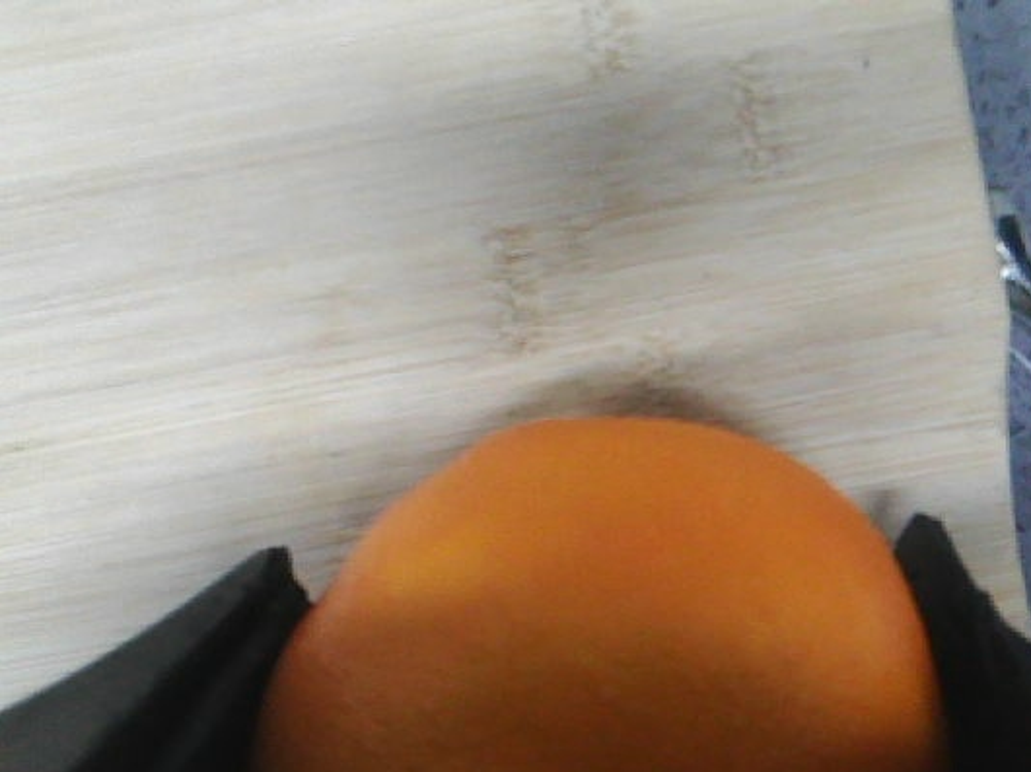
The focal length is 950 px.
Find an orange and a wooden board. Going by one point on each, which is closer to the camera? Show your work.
Orange: at (627, 632), depth ≈ 8.5 cm
Wooden board: at (319, 242), depth ≈ 14.0 cm
Comparison: 8.5 < 14.0
Closer: orange
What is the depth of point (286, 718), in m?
0.091
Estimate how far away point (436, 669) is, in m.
0.085
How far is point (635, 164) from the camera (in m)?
0.140
